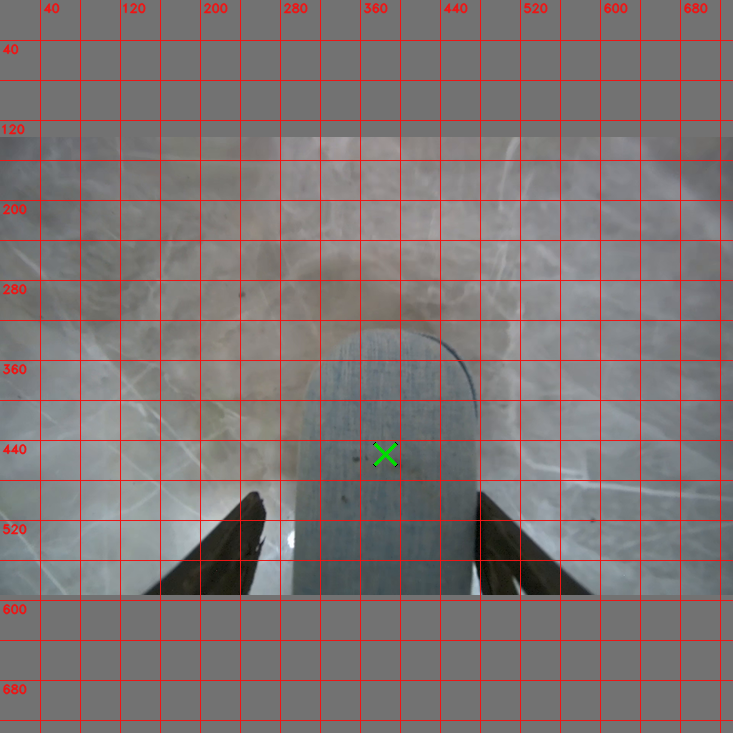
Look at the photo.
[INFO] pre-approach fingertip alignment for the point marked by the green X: right by 0.6 cm / up by 3.0 cm
